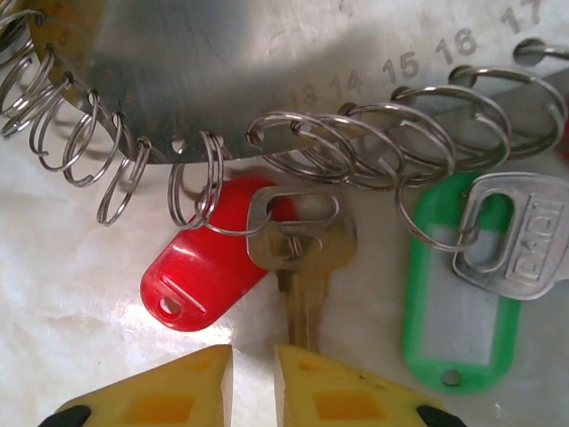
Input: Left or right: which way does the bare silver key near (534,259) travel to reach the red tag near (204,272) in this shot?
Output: left
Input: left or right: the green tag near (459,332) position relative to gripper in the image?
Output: right
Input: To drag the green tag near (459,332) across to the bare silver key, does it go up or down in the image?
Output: up
